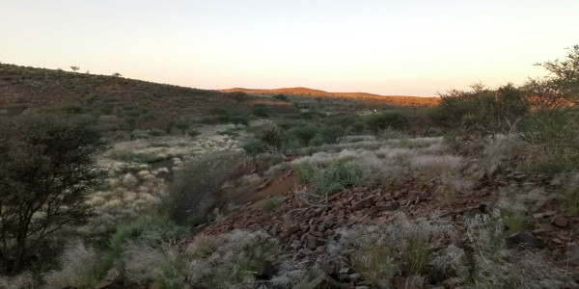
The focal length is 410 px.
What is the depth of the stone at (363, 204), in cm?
643.4
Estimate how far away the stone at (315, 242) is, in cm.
520.7
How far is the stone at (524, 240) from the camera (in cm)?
385.4
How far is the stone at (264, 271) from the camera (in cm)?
437.5
